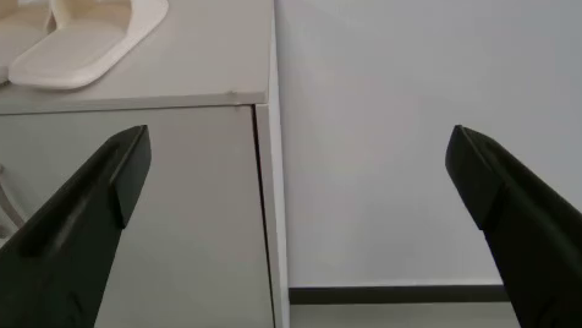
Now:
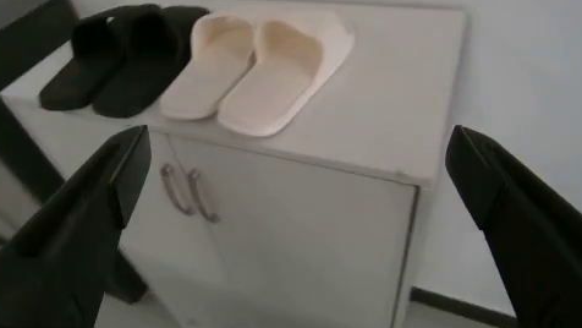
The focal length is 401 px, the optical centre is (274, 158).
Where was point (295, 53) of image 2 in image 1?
[103, 13]
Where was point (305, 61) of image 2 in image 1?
[114, 20]
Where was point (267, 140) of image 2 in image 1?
[80, 92]
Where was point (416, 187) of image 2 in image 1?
[252, 107]
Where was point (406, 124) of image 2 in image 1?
[231, 56]
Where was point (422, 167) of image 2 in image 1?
[254, 82]
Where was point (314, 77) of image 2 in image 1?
[127, 29]
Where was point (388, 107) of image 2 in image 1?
[211, 47]
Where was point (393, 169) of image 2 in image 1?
[224, 91]
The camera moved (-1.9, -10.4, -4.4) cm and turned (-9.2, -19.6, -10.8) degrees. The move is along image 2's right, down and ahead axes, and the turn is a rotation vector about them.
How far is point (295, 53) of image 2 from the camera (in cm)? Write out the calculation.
Match in image 1: (103, 13)
Lens distortion: small
With the camera's turn undone = (103, 13) rotated by (9.2, 19.6, 10.8) degrees = (278, -69)
Disparity in y = -69 − 53 = -122 px
Pixels from centre = -69 − 158 = -227 px
Depth = (focal length × move down − pixels from centre × move ahead) ÷ disparity = (401 × (-10.4) − (-227) × (-4.4)) ÷ (-122) = (-4170.4 − 998.8) ÷ (-122) = -5169.2 ÷ (-122) = 42.4 cm
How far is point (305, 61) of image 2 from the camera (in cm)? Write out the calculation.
Match in image 1: (114, 20)
Lens distortion: small
With the camera's turn undone = (114, 20) rotated by (9.2, 19.6, 10.8) degrees = (287, -61)
Disparity in y = -61 − 61 = -122 px
Pixels from centre = -61 − 158 = -219 px
Depth = (focal length × move down − pixels from centre × move ahead) ÷ disparity = (401 × (-10.4) − (-219) × (-4.4)) ÷ (-122) = (-4170.4 − 963.6) ÷ (-122) = -5134 ÷ (-122) = 42.1 cm
